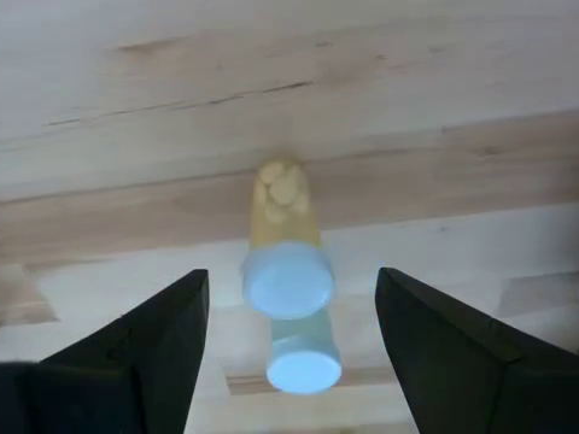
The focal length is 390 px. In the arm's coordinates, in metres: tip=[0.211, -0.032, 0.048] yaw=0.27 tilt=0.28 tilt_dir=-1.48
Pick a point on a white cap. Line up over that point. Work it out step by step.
White cap: pixel (286, 269)
Spot straight below the gripper: (296, 248)
Error right in the picture ≈ -0.003 m
Error up in the picture ≈ -0.003 m
Picture right, in the arm's axes = (cos(yaw), sin(yaw)) = (cos(0.27), sin(0.27)) = (0.964, 0.267)
Picture up, in the arm's axes = (-sin(yaw), cos(yaw)) = (-0.267, 0.964)
Move = error right × picture right + error up × picture up = -0.003 × (0.964, 0.267) + (-0.003) × (-0.267, 0.964) = (-0.002, -0.004) m
Goal = tip + move = (0.211, -0.032) + (-0.002, -0.004) = (0.209, -0.036) m
Length of the move = √((-0.002)² + (-0.004)²) = 0.004 m
Already lined up (within 0.02 m)? 0.004 < 0.02, so yes
